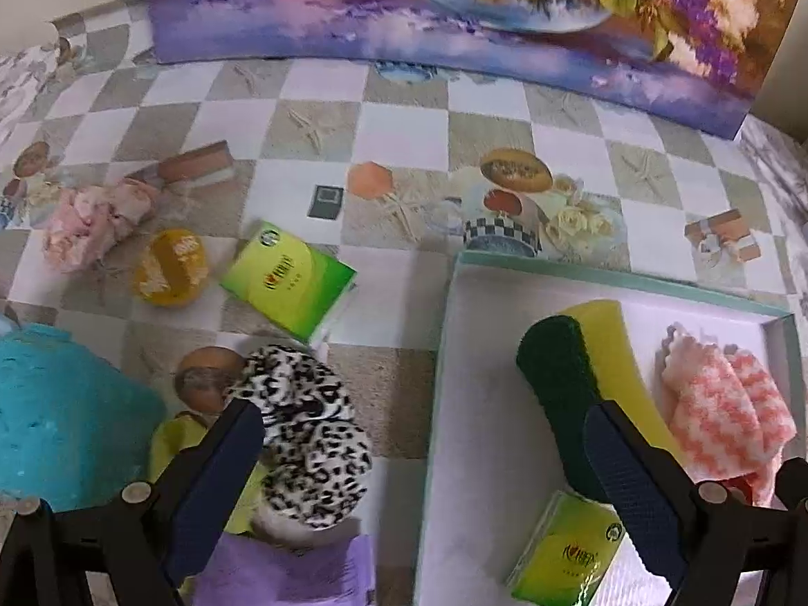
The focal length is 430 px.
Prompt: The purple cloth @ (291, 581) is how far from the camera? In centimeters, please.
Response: 16.2 cm

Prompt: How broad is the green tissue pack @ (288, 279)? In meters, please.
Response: 0.046 m

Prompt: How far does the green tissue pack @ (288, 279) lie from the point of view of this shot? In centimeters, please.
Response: 22.1 cm

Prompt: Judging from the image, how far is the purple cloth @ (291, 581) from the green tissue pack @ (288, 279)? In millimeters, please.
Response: 157 mm

